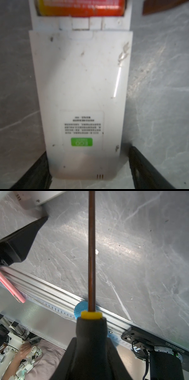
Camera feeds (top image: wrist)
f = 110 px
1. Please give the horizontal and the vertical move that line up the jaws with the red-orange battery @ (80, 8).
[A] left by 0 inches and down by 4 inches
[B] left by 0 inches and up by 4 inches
B
